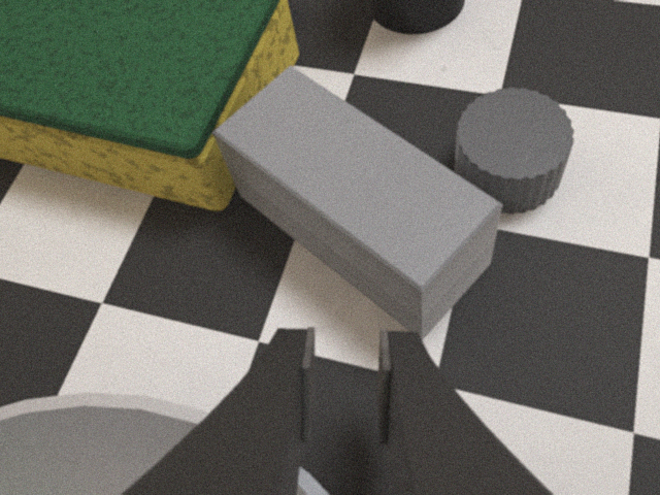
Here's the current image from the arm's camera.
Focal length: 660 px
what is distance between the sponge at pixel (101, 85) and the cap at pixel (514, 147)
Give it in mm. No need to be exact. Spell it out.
one hundred sixteen millimetres

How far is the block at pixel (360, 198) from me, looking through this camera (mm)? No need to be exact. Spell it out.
one hundred fifty-eight millimetres

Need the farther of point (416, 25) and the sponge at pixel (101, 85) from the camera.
point (416, 25)

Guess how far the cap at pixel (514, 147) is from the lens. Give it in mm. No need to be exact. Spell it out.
one hundred seventy-seven millimetres

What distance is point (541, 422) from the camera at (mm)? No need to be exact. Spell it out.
one hundred sixty millimetres

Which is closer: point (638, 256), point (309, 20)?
point (638, 256)

